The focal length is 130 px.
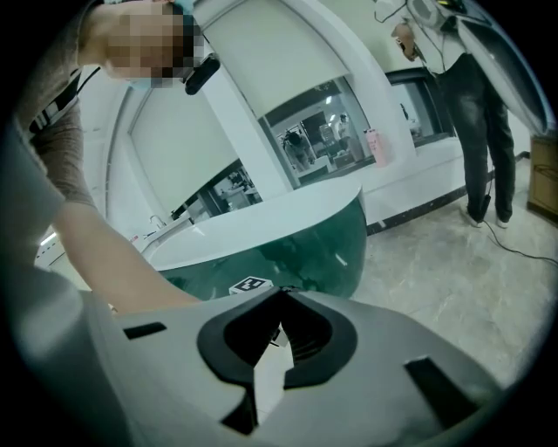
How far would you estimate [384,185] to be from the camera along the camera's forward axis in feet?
2.319

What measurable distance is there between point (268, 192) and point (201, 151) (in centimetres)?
80.3

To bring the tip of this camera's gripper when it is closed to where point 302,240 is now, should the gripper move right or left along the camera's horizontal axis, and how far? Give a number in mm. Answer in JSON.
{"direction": "right", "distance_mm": 66}

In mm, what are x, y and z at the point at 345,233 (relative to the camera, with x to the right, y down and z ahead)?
(192, 32, 363)

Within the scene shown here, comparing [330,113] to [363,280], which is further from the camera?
[330,113]

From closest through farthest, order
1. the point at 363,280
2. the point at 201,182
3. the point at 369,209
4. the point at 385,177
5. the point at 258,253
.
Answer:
1. the point at 258,253
2. the point at 363,280
3. the point at 385,177
4. the point at 369,209
5. the point at 201,182

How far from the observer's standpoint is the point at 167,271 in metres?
0.434

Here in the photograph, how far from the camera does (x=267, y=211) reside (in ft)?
3.022

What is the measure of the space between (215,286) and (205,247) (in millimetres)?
626

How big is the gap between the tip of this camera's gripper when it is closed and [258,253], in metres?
0.259

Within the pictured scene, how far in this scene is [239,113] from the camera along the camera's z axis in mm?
728

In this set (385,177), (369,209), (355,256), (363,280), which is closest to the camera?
(355,256)

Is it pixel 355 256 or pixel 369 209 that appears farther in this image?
pixel 369 209

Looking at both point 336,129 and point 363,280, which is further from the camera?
point 336,129

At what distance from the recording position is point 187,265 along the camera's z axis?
0.404 metres

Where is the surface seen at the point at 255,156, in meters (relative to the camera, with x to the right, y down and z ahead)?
(-0.167, -0.456, 0.846)

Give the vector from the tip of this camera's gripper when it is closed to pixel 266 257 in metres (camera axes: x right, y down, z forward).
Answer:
(-0.032, 0.046, 0.256)

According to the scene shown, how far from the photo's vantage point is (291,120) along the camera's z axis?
0.967 metres

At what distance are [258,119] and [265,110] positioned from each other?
8.5cm

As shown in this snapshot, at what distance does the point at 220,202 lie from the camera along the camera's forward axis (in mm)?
1519

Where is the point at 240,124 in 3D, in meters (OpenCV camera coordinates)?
(-0.274, -0.676, 0.763)

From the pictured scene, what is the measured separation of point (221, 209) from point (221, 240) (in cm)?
66.2

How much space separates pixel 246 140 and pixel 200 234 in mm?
819

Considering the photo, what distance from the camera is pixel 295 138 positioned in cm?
103.5

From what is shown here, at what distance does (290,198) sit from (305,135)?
2.074 feet

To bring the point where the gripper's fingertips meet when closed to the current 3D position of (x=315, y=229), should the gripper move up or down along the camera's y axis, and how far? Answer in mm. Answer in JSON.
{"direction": "up", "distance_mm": 37}

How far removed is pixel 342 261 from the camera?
399mm
